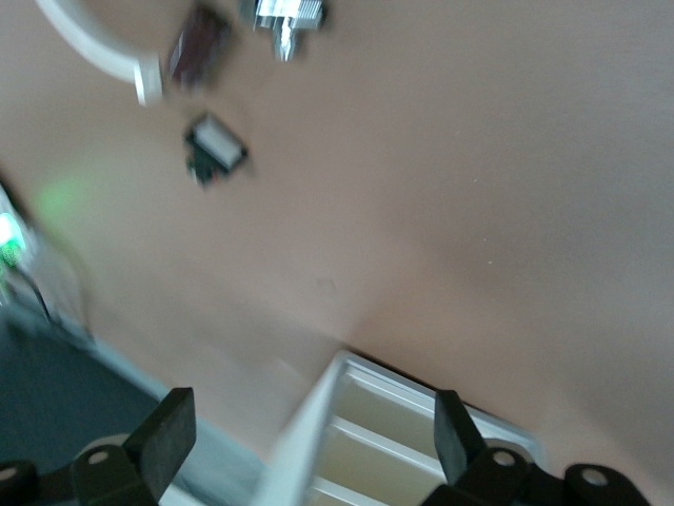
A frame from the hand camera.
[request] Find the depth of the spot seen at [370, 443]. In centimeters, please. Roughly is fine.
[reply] 46 cm
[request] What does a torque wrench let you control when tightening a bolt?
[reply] How much turning force is applied
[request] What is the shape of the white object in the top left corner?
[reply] It is a curved arc with a squared-off end.
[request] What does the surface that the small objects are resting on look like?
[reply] It is a plain, smooth surface in a pinkish-beige colour.
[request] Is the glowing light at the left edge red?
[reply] No, it's green.
